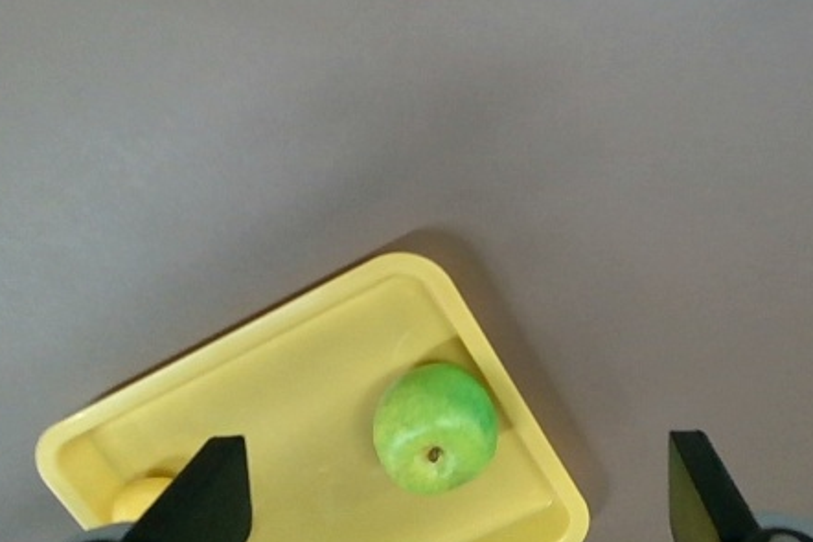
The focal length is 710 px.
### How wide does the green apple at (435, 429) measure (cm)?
For the green apple at (435, 429), the width is 8.0 cm.

